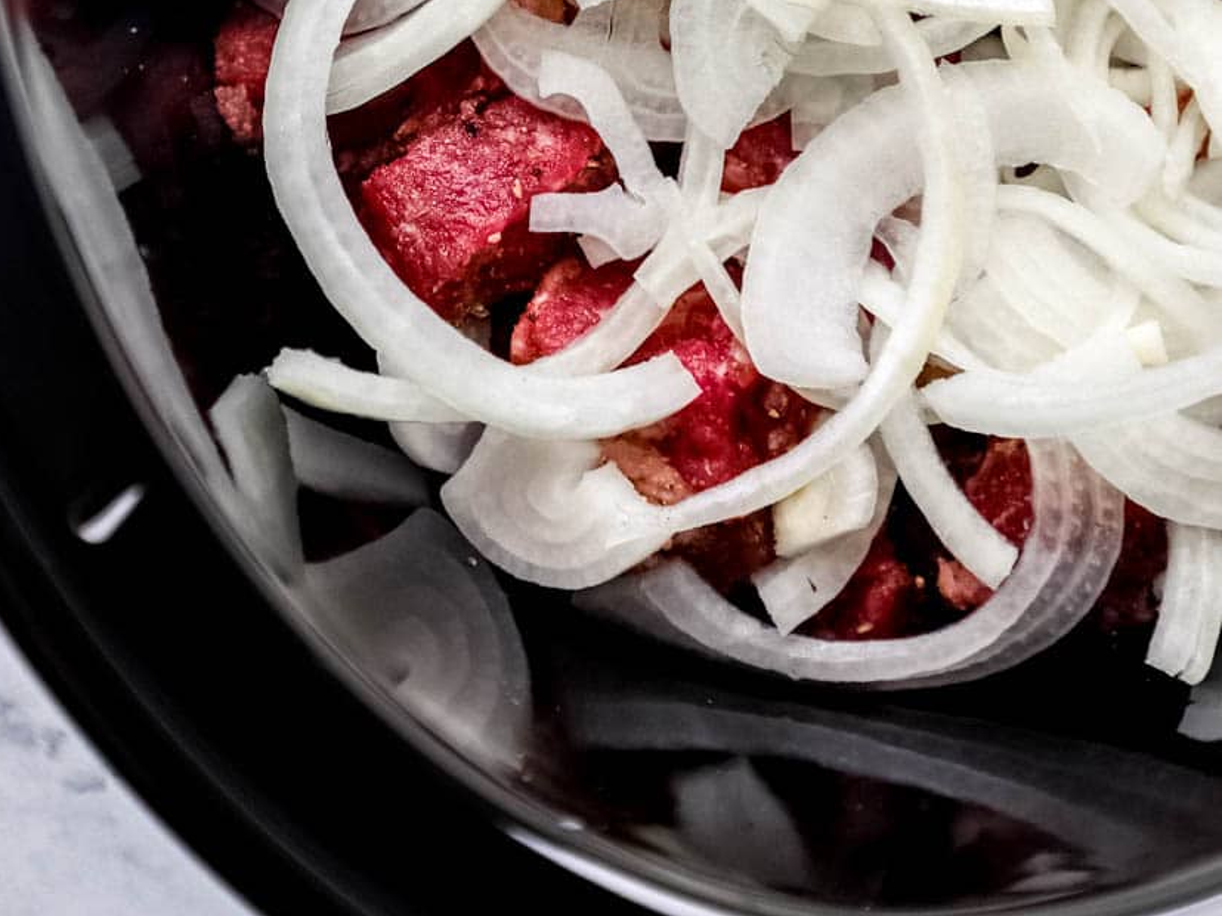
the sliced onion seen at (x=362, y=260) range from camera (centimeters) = 33
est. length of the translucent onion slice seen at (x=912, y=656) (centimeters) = 7
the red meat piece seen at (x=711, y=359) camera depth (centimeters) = 33
